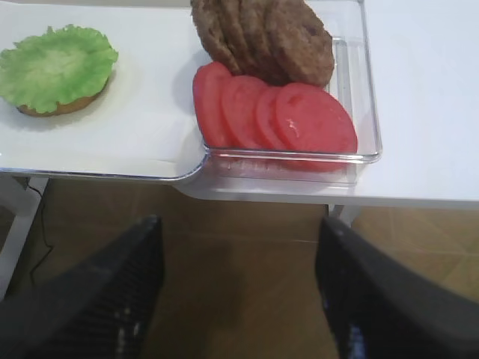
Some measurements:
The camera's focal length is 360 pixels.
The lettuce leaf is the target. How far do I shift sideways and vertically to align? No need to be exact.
Adjust 173 mm left and 29 mm up.

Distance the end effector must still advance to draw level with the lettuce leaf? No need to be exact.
Close to 272 mm.

